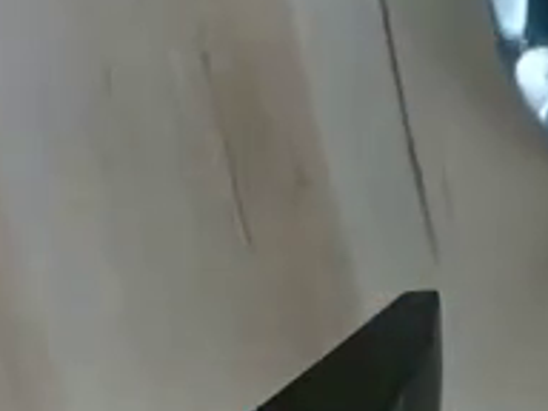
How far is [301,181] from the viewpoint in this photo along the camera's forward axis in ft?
0.394

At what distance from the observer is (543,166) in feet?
0.361

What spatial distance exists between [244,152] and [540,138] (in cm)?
3.7

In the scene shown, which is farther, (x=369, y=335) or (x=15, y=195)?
(x=15, y=195)

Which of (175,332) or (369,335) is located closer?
(369,335)

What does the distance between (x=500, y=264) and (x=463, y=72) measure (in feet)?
0.080

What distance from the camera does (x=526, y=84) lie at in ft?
0.317

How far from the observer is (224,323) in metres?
0.127

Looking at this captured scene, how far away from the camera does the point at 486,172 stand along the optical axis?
0.113 metres

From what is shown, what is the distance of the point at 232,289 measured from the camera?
126mm

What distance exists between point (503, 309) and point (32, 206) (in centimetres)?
6.3

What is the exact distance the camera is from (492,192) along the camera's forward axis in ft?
0.370

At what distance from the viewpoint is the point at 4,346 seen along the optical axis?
0.138m

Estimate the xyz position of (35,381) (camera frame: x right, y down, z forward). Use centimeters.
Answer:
(-3.1, 2.4, 13.7)

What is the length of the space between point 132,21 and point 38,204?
0.090 ft

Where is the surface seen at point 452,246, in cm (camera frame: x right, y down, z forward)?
(2.2, 0.5, 11.6)

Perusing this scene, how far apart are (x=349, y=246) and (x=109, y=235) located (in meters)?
0.032

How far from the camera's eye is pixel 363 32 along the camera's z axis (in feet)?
0.375

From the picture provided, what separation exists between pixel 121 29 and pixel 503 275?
5.7 centimetres

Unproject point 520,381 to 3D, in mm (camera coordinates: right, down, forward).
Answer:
(31, 23, 116)

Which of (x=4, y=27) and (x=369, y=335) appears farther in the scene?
(x=4, y=27)
